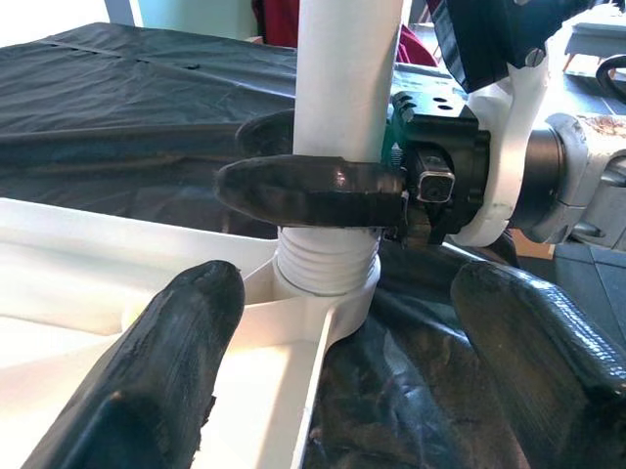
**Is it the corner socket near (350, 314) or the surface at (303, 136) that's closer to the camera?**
The surface at (303, 136)

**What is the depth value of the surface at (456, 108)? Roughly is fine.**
0.15m

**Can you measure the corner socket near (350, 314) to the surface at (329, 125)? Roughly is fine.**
0.10m

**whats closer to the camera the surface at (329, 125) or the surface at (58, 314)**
The surface at (329, 125)

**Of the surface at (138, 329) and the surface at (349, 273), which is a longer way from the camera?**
The surface at (349, 273)

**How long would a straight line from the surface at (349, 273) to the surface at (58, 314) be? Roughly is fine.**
0.16m

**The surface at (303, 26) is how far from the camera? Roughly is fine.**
0.14m

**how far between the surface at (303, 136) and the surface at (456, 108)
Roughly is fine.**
0.06m

